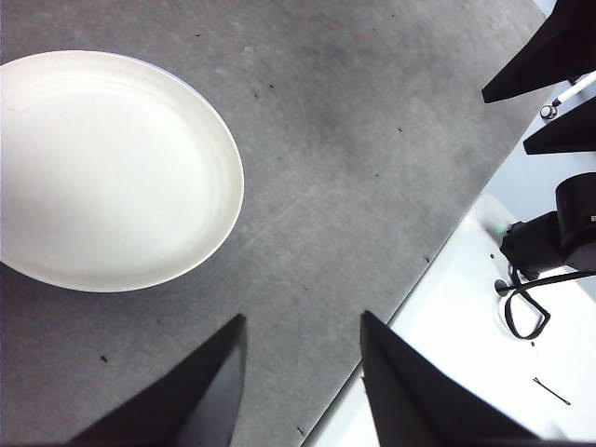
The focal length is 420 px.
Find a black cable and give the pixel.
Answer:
(526,302)

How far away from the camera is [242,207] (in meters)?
0.385

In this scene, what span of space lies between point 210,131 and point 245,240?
0.333ft

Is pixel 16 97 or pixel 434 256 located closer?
pixel 16 97

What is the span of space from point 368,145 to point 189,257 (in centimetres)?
25.2

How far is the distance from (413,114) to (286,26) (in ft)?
0.607

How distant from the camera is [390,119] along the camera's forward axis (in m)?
0.508

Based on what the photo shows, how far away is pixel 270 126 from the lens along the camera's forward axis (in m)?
0.426

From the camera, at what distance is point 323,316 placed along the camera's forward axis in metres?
0.381

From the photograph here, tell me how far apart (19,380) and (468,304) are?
1.327ft

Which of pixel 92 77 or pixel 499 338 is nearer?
pixel 92 77

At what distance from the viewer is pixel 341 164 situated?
1.478ft

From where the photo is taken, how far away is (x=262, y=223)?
1.270 ft

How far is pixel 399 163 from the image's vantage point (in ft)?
1.609

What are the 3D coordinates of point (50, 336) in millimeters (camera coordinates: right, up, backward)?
(-171, -76, -286)

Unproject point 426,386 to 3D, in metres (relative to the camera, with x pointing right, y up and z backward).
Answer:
(0.023, -0.031, -0.081)

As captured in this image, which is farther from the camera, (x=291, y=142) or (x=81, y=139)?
(x=291, y=142)

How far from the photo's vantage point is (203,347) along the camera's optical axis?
99 mm
